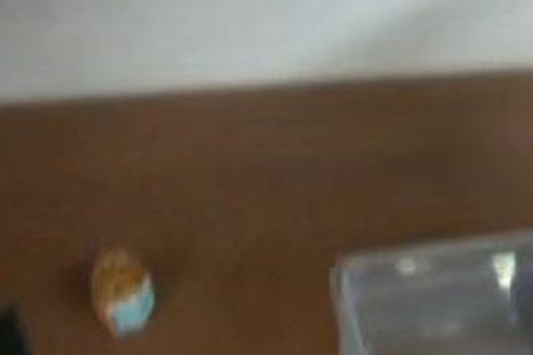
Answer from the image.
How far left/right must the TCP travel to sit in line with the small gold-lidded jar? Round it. left by 13 centimeters
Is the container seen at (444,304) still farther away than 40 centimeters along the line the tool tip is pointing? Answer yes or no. no
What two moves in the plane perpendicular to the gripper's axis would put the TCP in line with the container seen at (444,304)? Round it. right by 12 centimeters, then down by 22 centimeters
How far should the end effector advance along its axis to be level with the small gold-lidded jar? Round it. 24 centimeters
